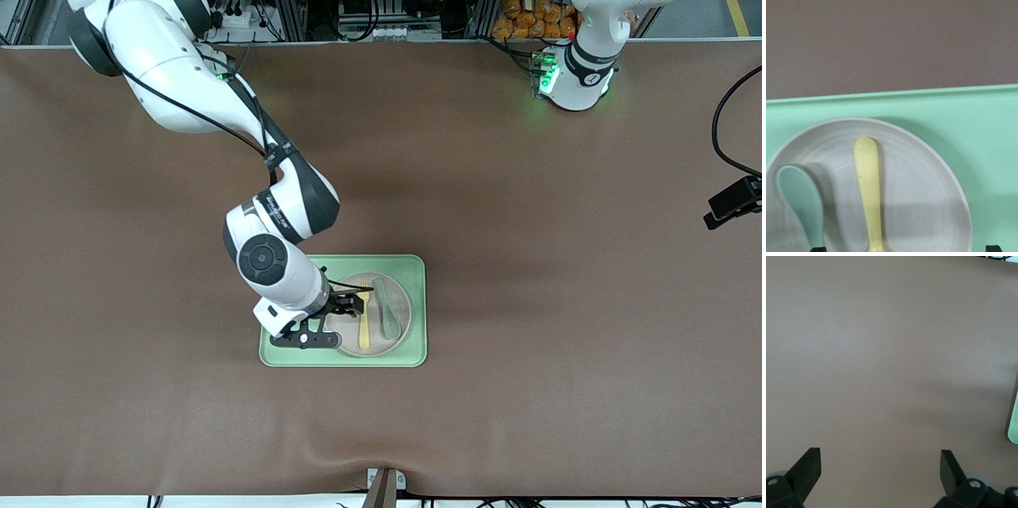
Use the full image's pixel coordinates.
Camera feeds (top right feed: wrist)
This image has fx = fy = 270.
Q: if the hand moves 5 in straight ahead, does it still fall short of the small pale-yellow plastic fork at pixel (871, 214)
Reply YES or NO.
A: NO
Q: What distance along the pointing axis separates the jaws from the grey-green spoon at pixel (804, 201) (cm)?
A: 8.7 cm or so.
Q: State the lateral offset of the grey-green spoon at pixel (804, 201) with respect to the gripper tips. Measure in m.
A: Estimate: 0.099 m left.
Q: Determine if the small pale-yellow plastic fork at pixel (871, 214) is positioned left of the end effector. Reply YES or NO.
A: YES
